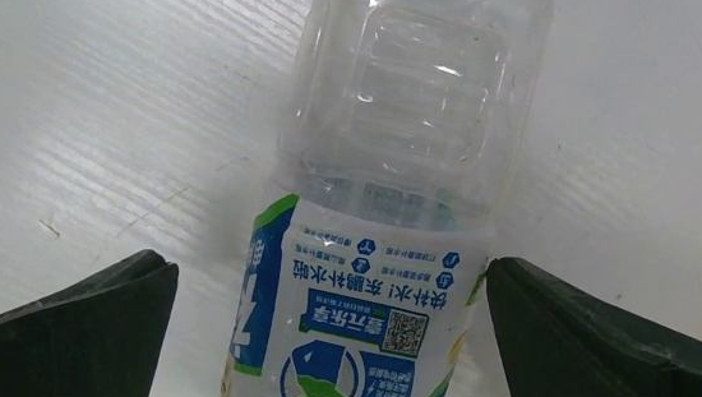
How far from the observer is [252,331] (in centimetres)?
13.7

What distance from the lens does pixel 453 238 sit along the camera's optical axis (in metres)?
0.134

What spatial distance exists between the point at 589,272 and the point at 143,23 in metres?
0.182

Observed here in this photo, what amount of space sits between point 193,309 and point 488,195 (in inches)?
4.55

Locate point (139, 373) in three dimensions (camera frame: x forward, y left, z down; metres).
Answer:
(0.124, 0.048, 0.040)

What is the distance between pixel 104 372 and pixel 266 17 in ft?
0.402

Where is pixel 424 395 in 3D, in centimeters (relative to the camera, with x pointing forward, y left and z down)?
(14.1, -1.9, 5.0)

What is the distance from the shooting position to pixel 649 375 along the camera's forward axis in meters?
0.076

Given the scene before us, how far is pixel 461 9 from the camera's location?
0.185 m

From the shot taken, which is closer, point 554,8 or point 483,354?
point 554,8

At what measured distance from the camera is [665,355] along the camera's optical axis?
80mm

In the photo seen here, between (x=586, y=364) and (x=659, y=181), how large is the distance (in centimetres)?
13.4

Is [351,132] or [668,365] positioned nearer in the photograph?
[668,365]

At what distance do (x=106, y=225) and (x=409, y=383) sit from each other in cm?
12.1

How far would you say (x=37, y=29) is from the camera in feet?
0.585

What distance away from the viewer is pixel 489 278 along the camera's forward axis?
152mm

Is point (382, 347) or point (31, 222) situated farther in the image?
point (31, 222)

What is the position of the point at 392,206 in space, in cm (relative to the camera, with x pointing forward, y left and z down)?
(13.7, -1.0, 0.2)

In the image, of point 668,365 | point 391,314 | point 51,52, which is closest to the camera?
point 668,365

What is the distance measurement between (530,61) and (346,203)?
97 mm

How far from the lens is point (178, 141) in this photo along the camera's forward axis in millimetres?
189

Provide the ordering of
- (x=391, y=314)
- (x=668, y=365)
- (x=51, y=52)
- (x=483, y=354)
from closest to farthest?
(x=668, y=365) → (x=391, y=314) → (x=51, y=52) → (x=483, y=354)

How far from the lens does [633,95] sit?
0.194 metres
